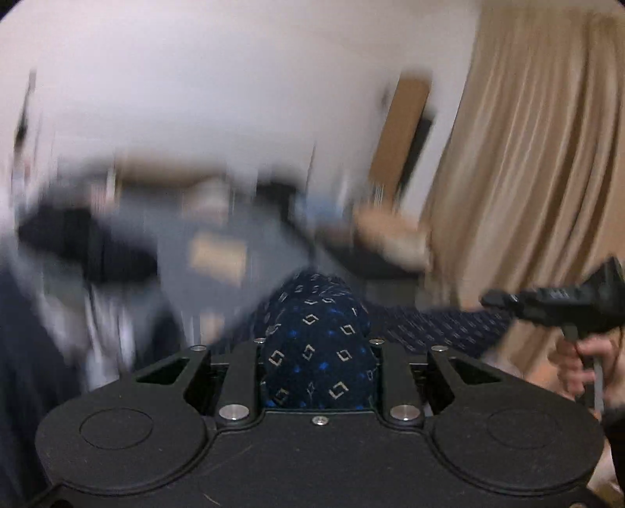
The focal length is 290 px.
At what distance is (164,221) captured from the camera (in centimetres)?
103.5

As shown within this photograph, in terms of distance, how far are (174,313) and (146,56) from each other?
1623 mm

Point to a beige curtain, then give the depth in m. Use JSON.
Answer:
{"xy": [527, 176], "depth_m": 1.205}

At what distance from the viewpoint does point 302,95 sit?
5.860 feet

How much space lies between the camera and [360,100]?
79.28 inches

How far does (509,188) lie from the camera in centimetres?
129.2

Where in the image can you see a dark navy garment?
(320, 352)

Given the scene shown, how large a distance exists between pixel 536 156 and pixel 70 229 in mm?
1924

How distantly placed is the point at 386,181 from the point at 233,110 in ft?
3.912

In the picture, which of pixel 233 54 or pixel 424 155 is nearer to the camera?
pixel 233 54

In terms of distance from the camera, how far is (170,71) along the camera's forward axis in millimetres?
1307

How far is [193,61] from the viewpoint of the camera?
4.435 ft

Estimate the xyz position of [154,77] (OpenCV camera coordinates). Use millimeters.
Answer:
(-986, -1062, 1272)

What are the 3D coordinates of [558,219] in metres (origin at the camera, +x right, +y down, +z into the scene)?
(1.134, -0.179, 1.041)

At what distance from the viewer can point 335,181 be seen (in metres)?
2.033

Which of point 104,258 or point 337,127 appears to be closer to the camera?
point 104,258

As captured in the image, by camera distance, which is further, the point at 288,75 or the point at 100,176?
the point at 288,75

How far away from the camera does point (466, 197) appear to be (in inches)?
60.70

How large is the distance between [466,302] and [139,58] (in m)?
2.418
